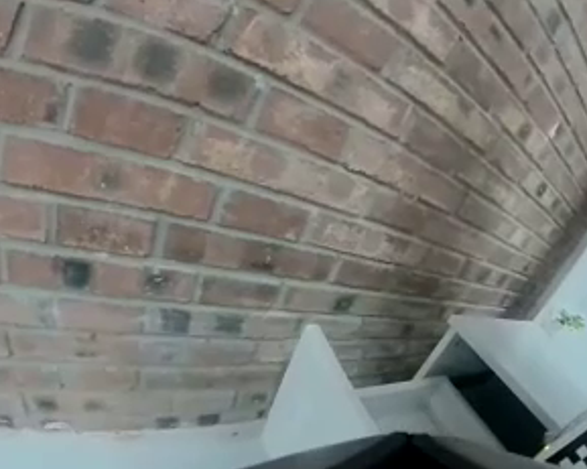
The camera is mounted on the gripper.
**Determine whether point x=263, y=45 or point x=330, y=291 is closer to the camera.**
Of point x=330, y=291 and point x=263, y=45, the one nearer the lens is point x=263, y=45.

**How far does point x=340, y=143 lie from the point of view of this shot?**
Looking through the camera, point x=340, y=143 is about 0.382 meters away.

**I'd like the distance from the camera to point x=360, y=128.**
Point x=360, y=128 appears at a camera distance of 0.379 meters.

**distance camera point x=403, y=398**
Judging by eye, point x=403, y=398 is 0.424 meters from the camera.

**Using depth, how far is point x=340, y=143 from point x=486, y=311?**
The distance of point x=340, y=143 from point x=486, y=311 is about 0.663 meters.

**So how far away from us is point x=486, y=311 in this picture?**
Seen from the camera, point x=486, y=311 lies at a depth of 0.716 meters.

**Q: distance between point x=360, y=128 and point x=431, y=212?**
The real-world distance between point x=360, y=128 and point x=431, y=212 is approximately 0.200 meters.

